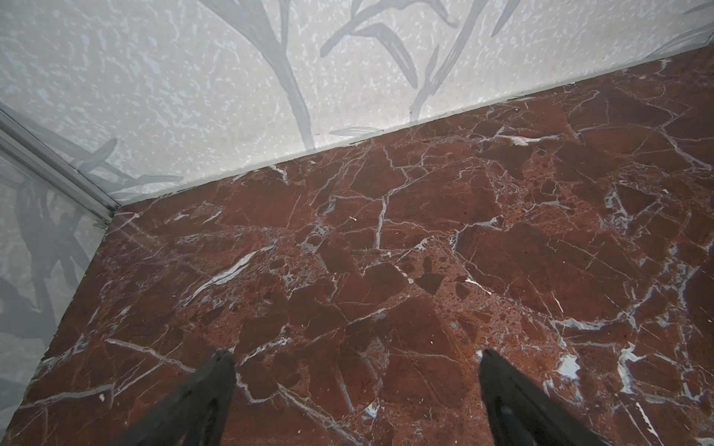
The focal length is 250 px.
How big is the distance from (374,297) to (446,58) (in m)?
0.383

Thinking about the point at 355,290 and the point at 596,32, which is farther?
the point at 596,32

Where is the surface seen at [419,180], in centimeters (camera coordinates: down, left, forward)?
(-5.7, -9.3, 36.8)

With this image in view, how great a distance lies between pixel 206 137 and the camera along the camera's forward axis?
1.403ft

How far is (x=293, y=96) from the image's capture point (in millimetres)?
411

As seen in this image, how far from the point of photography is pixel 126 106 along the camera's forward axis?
0.371 meters

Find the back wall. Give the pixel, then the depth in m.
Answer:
[231,97], 0.392 m

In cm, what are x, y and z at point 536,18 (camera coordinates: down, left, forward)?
(-30.5, -29.1, 40.2)

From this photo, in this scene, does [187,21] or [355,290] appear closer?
[355,290]

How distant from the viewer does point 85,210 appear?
1.431ft

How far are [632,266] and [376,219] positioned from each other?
0.270 metres

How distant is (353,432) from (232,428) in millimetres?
111

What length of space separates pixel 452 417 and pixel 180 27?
1.661 feet

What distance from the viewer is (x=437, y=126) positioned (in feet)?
1.420

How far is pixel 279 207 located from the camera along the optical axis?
1.246 feet

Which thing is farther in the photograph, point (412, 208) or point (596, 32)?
point (596, 32)

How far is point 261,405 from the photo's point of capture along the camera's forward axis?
0.768ft

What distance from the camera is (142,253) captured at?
1.209 feet
